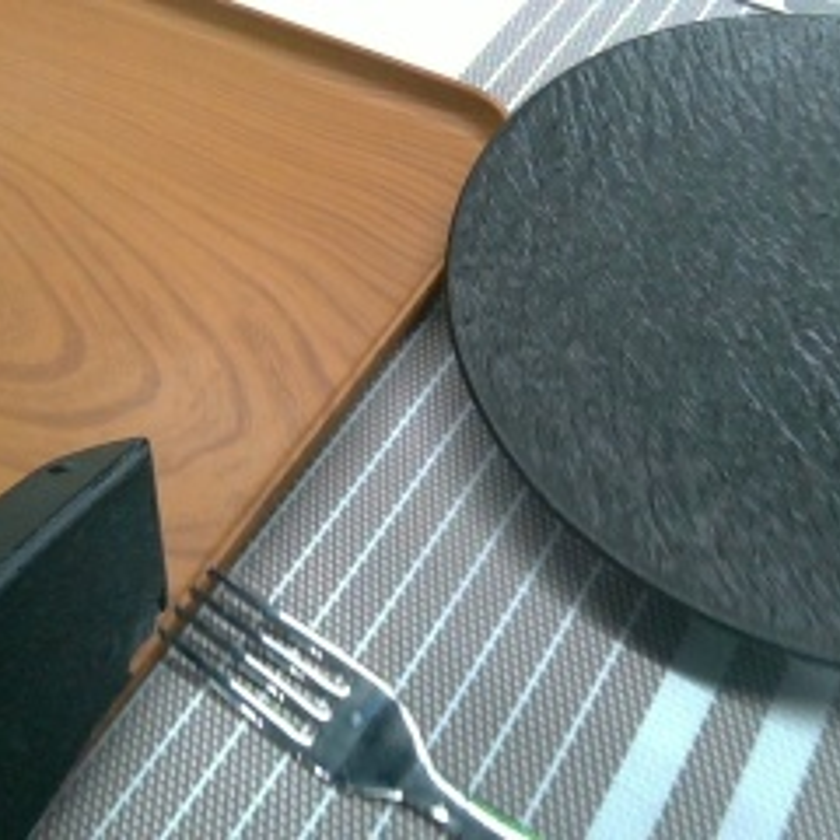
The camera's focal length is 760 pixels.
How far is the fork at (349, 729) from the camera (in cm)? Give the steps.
Real span ≈ 2.4 cm
Opposite edges: (315, 774), (383, 685)
Span in pixels = sqrt((383 - 315)^2 + (774 - 685)^2) = 112 px
Distance from the camera = focal length * real span / span in pixels = 760 * 2.4 / 112 = 16.3 cm
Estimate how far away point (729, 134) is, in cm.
23.4
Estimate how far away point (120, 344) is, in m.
0.220
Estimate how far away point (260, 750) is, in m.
0.169
